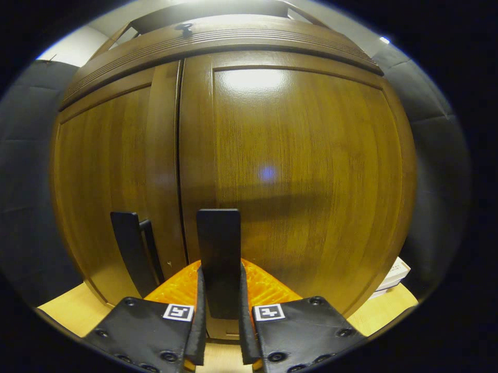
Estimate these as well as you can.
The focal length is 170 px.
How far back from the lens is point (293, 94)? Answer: Approx. 139 millimetres
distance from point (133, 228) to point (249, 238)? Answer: Approx. 108 millimetres
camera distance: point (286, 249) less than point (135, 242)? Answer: No
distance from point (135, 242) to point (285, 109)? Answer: Approx. 197 millimetres
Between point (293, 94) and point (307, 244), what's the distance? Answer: Approx. 172 millimetres
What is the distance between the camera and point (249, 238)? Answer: Approx. 152 millimetres
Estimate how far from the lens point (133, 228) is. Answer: Approx. 115 millimetres
